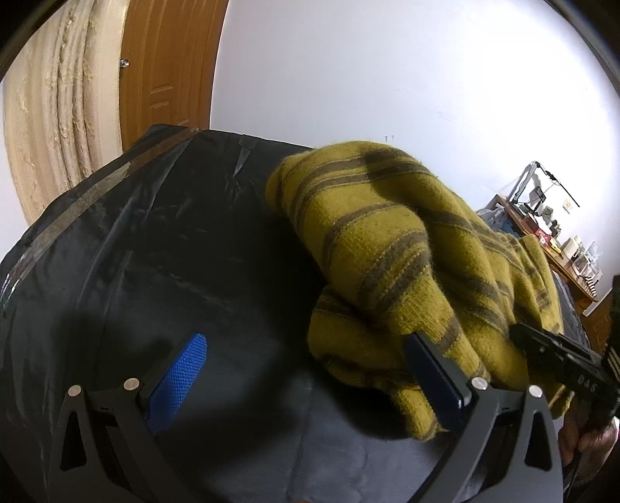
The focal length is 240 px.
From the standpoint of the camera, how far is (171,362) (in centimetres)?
8.1

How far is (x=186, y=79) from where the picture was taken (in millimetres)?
1018

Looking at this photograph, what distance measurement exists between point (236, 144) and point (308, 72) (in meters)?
1.272

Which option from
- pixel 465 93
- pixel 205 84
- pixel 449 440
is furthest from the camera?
pixel 205 84

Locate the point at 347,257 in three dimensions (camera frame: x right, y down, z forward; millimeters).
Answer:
(25, -4, 135)

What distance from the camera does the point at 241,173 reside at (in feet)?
1.059

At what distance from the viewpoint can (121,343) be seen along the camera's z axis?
0.132 metres

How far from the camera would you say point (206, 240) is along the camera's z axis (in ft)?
0.720

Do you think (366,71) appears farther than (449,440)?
Yes

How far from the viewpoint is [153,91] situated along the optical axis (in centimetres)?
82.2

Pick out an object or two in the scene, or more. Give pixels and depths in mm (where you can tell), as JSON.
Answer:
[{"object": "black shiny cover", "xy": [163, 248], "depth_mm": 201}, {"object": "cluttered wooden desk", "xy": [558, 248]}, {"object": "white wall", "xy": [388, 70], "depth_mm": 1030}]

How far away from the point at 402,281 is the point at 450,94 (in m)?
1.634

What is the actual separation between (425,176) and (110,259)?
0.283 meters

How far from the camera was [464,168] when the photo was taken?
1.295m

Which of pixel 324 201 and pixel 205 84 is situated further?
pixel 205 84

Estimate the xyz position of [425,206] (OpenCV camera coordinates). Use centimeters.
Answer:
(8.5, -4.1, 14.9)

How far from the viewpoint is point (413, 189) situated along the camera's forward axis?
154 mm

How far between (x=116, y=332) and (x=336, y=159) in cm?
21.9
